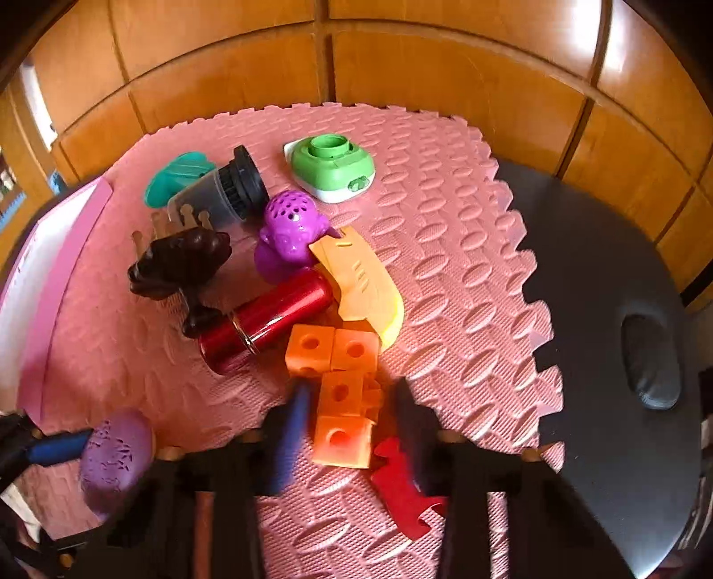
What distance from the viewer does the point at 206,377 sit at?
0.423 ft

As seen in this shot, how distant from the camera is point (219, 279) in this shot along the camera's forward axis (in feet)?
0.526

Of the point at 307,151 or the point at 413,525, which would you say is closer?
the point at 413,525

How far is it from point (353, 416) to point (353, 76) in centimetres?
39.7

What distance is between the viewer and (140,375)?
5.00 inches

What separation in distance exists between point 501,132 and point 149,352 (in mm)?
477

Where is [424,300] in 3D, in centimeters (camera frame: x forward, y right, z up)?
(15.2, 4.1, 0.6)

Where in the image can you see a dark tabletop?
(602,356)

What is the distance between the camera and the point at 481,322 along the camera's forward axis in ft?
0.475

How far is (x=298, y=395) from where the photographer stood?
0.103 m

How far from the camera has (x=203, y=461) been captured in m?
0.064

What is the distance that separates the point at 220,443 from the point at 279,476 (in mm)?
65

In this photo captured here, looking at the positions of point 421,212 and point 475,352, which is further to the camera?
point 421,212

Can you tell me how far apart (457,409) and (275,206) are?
136 mm

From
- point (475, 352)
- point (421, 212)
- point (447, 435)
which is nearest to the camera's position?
point (447, 435)

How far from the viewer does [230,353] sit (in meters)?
0.115

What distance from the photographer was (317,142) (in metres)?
0.169

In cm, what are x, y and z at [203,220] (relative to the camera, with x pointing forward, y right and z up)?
(13.1, -8.2, 5.0)
